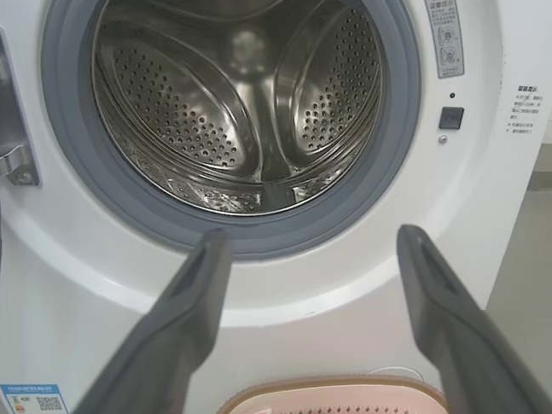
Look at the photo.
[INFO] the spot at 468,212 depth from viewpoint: 42.1 centimeters
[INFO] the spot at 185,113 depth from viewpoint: 70.9 centimeters
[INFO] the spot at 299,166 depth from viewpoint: 74.9 centimeters
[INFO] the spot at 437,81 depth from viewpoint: 36.7 centimeters
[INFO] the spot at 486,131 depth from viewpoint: 38.1 centimeters
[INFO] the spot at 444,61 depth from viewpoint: 35.7 centimeters
